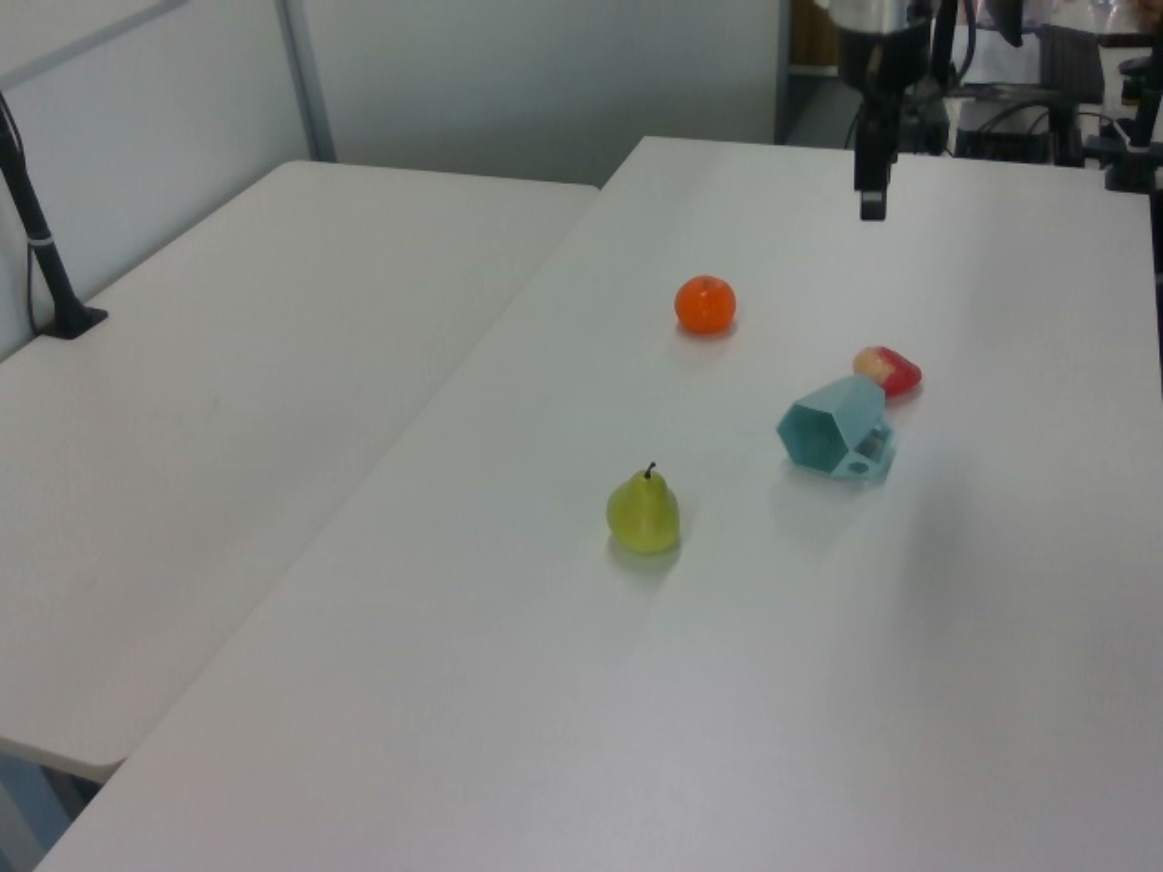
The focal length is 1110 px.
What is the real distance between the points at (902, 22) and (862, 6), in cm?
3.4
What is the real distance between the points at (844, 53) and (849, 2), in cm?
5.2
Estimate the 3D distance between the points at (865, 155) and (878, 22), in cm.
10.5
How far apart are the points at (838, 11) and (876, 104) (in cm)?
8.3
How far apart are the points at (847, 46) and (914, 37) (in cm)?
5.2
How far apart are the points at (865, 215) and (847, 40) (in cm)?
15.2
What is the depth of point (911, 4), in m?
0.851
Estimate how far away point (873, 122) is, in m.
0.903
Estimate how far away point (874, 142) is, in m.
0.906
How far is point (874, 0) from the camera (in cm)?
85.0
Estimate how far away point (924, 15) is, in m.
0.851
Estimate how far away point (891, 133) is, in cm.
93.7
